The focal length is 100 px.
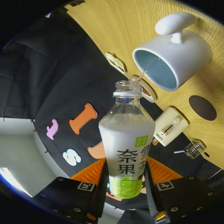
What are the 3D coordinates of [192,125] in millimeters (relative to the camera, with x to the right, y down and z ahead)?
(322, 62, 312)

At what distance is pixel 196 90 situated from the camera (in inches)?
6.41

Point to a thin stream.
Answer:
(144, 72)

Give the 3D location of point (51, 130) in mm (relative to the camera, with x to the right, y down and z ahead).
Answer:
(-727, 238, 1047)

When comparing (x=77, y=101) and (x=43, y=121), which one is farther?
(x=43, y=121)

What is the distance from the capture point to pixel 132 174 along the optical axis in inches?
3.67

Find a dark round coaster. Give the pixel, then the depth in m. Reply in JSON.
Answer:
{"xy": [202, 108], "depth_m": 0.177}

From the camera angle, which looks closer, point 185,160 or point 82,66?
point 185,160

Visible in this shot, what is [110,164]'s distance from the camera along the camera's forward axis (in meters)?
0.10

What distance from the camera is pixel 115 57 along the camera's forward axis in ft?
1.49

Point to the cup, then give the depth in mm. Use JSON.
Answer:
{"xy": [173, 59], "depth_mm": 61}

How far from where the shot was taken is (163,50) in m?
0.06

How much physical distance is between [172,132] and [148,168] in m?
0.30

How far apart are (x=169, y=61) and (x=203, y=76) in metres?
0.12

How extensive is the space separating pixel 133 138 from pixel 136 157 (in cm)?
2.7

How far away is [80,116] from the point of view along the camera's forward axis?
0.87m

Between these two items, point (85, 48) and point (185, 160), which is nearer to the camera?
point (185, 160)

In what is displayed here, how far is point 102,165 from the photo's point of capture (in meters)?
0.11

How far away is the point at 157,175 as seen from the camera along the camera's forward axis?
7.9 centimetres

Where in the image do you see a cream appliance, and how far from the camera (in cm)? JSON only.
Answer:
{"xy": [171, 126], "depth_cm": 33.6}

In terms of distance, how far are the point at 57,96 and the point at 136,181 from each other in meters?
1.19
